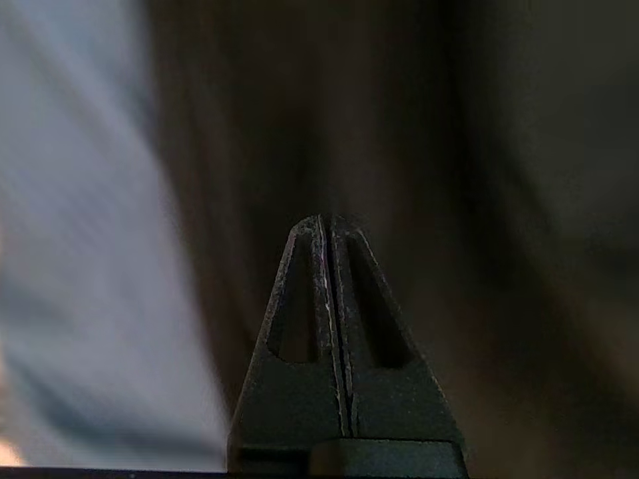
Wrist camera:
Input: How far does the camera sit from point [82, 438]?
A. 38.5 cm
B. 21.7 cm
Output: B
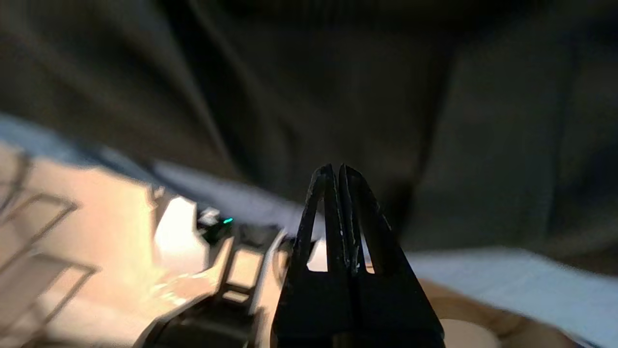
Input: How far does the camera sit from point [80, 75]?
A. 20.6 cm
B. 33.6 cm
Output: A
